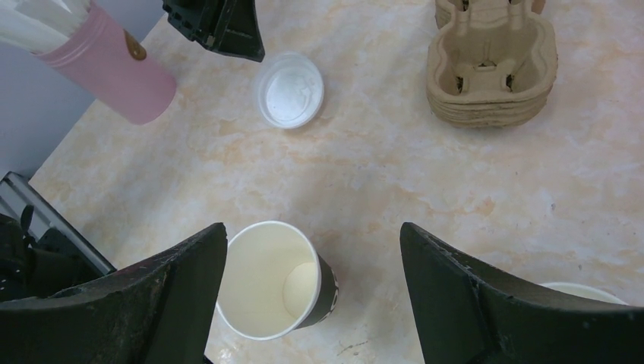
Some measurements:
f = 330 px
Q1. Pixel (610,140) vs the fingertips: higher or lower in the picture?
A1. higher

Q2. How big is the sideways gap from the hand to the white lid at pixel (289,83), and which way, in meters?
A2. left: 0.037 m

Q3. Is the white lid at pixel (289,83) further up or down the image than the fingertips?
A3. up

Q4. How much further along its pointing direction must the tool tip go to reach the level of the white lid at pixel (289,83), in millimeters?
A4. 293 mm

